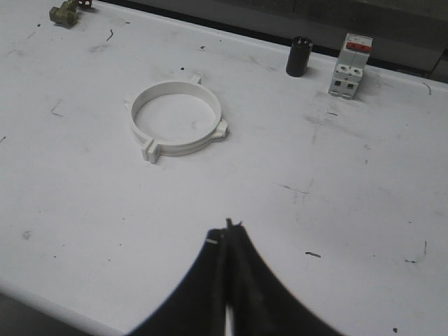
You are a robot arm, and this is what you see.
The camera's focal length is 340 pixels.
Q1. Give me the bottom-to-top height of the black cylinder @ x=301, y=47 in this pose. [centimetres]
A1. 5.4 cm

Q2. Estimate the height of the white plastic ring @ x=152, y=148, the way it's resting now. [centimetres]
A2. 2.0 cm

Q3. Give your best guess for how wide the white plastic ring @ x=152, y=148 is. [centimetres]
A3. 12.0 cm

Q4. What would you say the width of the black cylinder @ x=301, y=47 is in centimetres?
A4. 2.8 cm

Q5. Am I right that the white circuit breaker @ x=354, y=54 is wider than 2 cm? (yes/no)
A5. yes

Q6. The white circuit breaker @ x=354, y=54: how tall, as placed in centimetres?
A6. 7.5 cm

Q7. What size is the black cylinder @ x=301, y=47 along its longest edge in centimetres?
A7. 5.6 cm

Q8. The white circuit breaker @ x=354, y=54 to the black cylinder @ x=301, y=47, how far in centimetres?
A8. 7.4 cm

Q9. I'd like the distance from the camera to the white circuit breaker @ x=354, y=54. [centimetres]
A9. 46.4 cm

